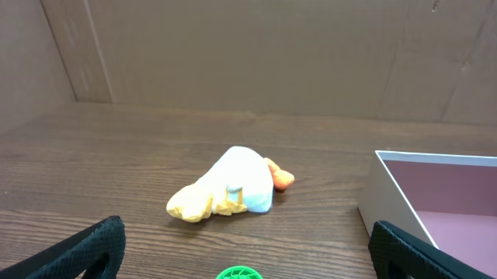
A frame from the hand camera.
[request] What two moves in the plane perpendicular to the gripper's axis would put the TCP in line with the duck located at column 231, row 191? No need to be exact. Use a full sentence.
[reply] To center the duck located at column 231, row 191 on the tool axis, the gripper moves 2 cm left and 11 cm down.
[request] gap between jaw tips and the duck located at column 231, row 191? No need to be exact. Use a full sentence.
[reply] The gap between the jaw tips and the duck located at column 231, row 191 is about 20 cm.
